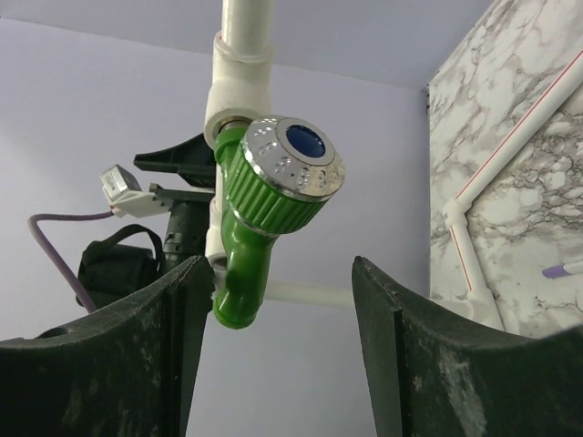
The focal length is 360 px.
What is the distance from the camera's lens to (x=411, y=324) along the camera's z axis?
7.9cm

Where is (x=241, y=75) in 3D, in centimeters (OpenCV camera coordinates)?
(-2.8, -7.7, 18.9)

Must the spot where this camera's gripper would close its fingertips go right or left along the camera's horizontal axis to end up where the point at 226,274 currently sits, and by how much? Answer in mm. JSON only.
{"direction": "left", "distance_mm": 23}

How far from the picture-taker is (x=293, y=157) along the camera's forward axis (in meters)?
0.117

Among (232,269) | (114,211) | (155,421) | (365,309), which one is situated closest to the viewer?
(155,421)

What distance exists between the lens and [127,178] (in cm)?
39.9

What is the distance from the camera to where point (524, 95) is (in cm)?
50.1

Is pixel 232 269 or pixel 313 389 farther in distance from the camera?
pixel 313 389

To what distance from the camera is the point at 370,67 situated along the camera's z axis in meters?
0.806

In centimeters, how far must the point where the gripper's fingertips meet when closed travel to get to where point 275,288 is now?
28.8

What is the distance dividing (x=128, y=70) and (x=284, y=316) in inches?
23.60

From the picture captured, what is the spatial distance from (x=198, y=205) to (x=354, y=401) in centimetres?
50.1

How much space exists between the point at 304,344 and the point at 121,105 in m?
0.600

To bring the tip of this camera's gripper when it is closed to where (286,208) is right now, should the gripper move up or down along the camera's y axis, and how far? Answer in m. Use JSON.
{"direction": "up", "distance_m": 0.024}

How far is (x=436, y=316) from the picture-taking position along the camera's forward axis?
8.4cm

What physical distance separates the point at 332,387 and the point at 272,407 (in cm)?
11.6

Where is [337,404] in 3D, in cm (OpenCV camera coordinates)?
(8.0, 33.9, 65.5)

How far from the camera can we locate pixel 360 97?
2.715ft

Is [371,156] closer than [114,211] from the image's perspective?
No

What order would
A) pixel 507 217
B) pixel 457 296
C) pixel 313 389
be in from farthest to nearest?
pixel 313 389
pixel 457 296
pixel 507 217

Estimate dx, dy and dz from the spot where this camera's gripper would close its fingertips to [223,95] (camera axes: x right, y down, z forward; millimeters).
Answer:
(-31, -86, 39)

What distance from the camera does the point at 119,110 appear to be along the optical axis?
2.353 ft

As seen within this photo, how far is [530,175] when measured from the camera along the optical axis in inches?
18.49

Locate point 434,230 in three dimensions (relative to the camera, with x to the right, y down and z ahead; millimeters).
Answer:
(272, 19, 693)

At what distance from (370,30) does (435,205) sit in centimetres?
36.9

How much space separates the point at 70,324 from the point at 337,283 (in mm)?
653
